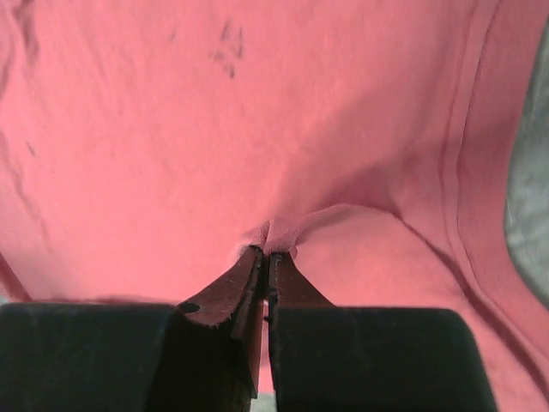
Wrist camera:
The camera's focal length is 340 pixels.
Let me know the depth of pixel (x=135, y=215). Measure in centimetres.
28.2 centimetres
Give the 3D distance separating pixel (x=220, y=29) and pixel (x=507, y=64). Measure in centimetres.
13.7 centimetres
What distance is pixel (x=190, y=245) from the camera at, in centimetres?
26.7 centimetres
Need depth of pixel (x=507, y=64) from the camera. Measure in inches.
5.3 inches
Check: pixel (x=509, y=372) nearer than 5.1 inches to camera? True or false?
False
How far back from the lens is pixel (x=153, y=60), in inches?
8.2 inches
